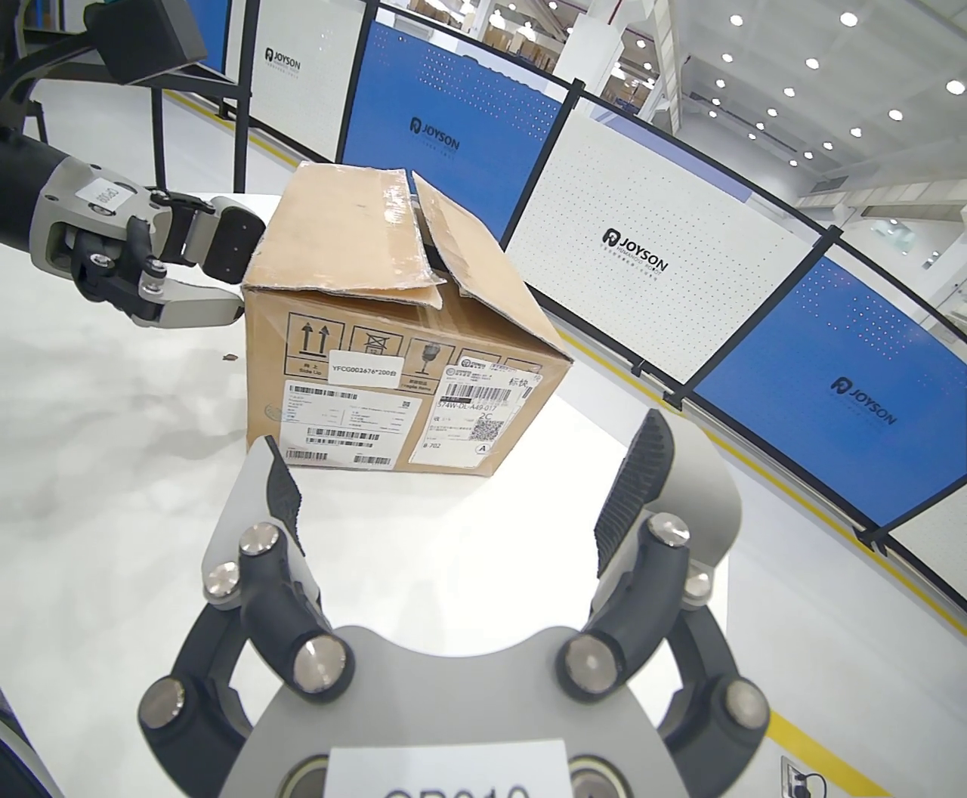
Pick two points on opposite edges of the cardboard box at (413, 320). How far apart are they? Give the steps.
Actual size ≈ 22.1 cm
Opposite edges: (245, 310), (555, 329)
Apparent size = sqrt((555 - 245)^2 + (329 - 310)^2) = 311 px
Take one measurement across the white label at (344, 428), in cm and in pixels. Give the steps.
Actual size ≈ 9.9 cm
Opposite edges: (281, 420), (406, 436)
Apparent size = sqrt((406 - 281)^2 + (436 - 420)^2) = 126 px
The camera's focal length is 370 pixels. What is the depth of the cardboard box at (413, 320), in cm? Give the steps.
Depth = focal length * actual size / apparent size = 370 * 22.1 / 311 = 26.3 cm
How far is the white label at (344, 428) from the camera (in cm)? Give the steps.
Depth = focal length * actual size / apparent size = 370 * 9.9 / 126 = 29.1 cm
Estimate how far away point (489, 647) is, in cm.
28.0
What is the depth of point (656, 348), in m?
2.293
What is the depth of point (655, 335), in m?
2.260
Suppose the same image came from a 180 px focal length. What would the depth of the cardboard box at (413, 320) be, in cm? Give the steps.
Depth = focal length * actual size / apparent size = 180 * 22.1 / 311 = 12.8 cm
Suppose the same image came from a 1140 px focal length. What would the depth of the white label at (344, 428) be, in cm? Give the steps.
Depth = focal length * actual size / apparent size = 1140 * 9.9 / 126 = 89.6 cm
